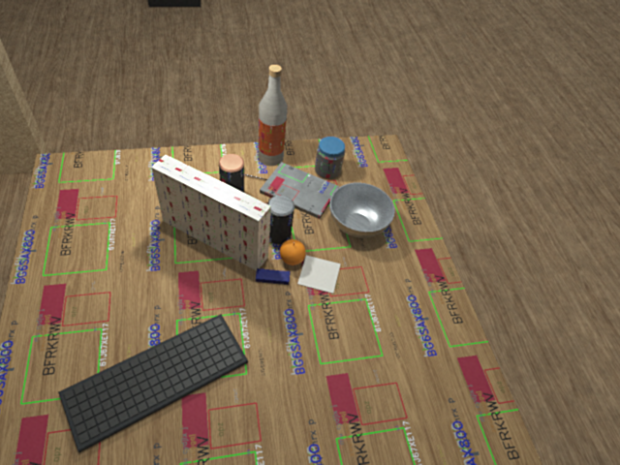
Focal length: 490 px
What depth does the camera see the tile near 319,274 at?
1.21 metres
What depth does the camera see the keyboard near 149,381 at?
0.99 metres
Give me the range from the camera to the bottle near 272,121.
1.30 metres
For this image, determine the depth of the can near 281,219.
1.17 metres
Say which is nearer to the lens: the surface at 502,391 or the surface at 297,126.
the surface at 502,391
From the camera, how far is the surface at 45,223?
1.22 metres
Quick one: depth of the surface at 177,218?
1.22 metres
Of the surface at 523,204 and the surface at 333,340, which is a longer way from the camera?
the surface at 523,204
